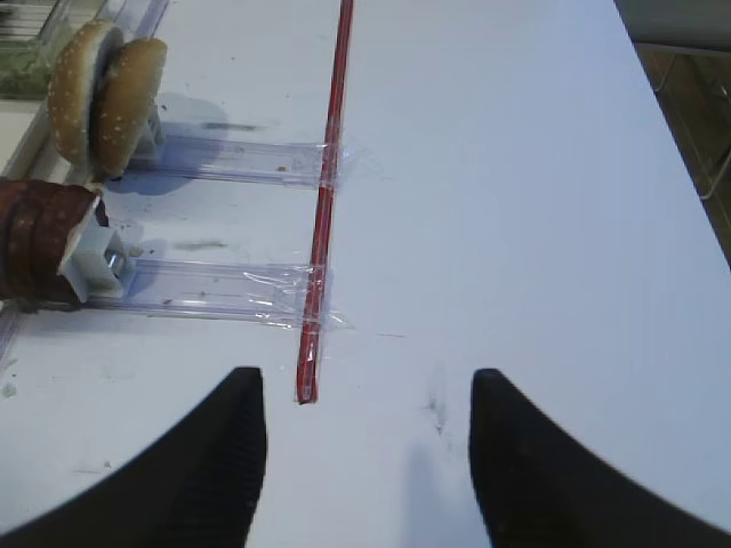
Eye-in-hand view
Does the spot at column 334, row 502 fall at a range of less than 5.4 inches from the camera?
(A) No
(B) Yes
(A) No
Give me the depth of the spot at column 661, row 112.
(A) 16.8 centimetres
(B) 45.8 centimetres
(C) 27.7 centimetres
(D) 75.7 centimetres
(B) 45.8 centimetres
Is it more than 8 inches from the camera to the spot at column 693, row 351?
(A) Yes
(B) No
(A) Yes
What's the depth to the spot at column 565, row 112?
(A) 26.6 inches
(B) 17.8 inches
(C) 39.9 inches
(B) 17.8 inches
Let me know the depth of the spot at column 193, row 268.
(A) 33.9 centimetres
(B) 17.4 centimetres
(A) 33.9 centimetres
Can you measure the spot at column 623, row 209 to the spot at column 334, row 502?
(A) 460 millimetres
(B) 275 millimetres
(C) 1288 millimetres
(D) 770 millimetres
(B) 275 millimetres
